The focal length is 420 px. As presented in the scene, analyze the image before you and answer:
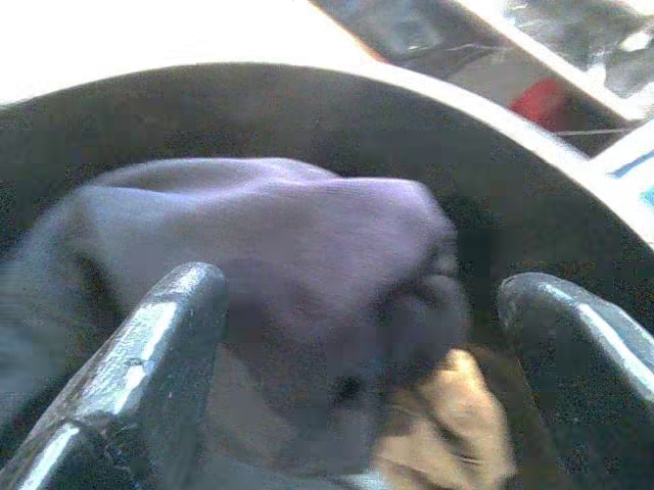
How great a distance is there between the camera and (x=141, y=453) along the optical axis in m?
0.06

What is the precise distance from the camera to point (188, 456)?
7.7 centimetres

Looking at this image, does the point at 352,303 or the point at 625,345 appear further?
the point at 352,303

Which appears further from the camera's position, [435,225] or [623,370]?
[435,225]

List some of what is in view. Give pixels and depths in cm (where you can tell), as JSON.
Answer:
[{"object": "tan cloth", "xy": [449, 419]}, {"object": "purple-grey garment", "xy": [296, 235], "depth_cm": 11.5}]

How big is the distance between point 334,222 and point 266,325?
0.110 feet

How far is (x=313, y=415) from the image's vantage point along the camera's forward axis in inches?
4.82

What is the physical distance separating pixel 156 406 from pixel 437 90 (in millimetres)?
146

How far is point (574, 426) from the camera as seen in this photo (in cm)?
7.4

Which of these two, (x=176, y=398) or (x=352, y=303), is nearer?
(x=176, y=398)

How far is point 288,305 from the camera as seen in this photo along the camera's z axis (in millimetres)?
111

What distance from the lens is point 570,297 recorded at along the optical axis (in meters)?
0.08

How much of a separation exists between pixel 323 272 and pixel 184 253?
0.137 feet

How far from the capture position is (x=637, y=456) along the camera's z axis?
0.205 feet

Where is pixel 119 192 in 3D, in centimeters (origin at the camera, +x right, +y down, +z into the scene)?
(-7.0, -1.7, 13.8)

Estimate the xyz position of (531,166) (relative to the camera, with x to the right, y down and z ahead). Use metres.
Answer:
(0.077, -0.030, 0.159)

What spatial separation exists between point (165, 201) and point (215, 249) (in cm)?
2.9

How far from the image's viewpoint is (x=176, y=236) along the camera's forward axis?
12.3 cm
